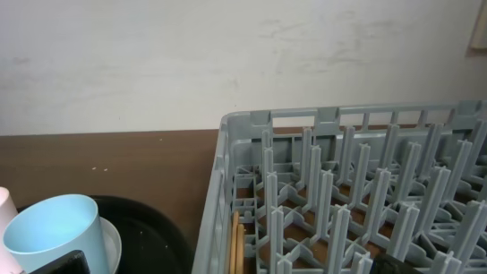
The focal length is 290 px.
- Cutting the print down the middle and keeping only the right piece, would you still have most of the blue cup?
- No
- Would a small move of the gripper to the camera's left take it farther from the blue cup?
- No
